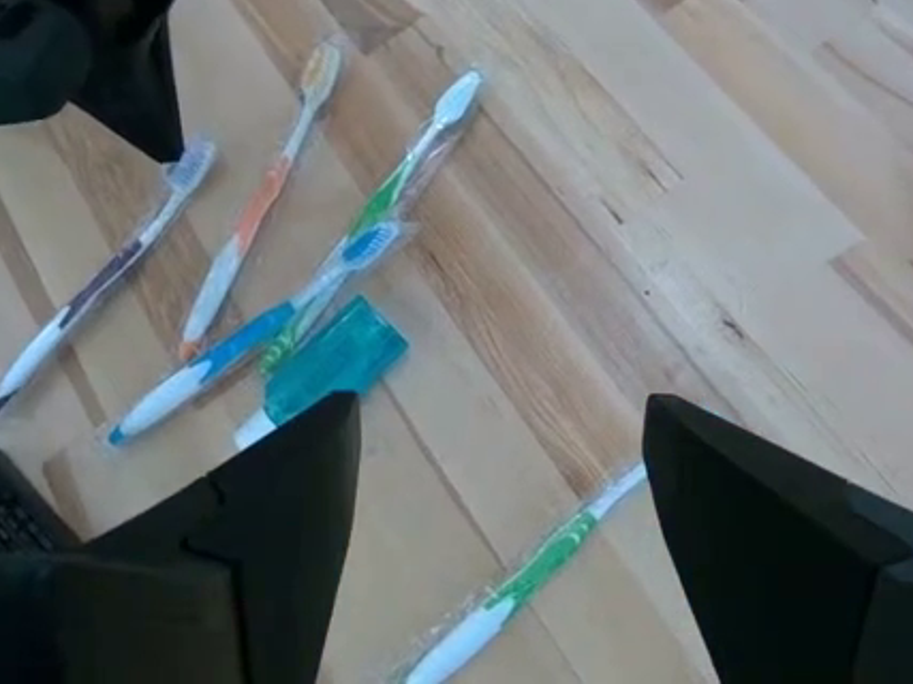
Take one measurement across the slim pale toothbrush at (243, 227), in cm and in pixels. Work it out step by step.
Physical span ~ 19.0 cm
Endpoints: (179, 356), (334, 46)
Span in the image = sqrt((334 - 179)**2 + (356 - 46)**2) = 347 px
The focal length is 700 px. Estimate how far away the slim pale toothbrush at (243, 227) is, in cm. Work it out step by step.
Depth = focal length * physical span / span in the image = 700 * 19.0 / 347 = 38.3 cm
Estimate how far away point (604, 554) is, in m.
0.301
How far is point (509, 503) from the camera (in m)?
0.314
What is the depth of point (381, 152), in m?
0.371
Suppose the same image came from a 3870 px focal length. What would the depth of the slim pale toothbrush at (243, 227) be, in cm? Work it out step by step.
Depth = focal length * physical span / span in the image = 3870 * 19.0 / 347 = 211.9 cm
